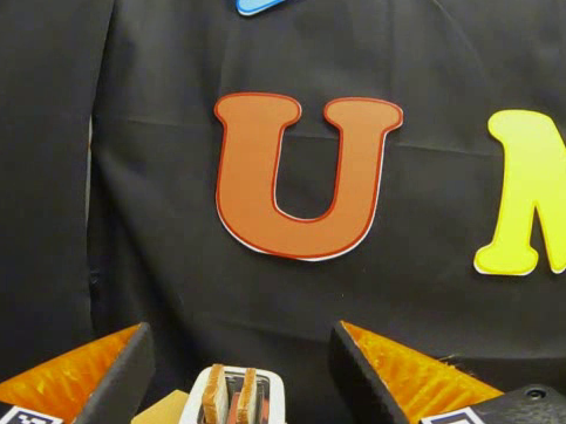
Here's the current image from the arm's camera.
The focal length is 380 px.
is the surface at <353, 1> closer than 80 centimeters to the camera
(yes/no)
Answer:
Yes.
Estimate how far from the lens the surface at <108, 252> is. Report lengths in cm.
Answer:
67.7 centimeters.
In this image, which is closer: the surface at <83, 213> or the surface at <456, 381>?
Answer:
The surface at <456, 381>.
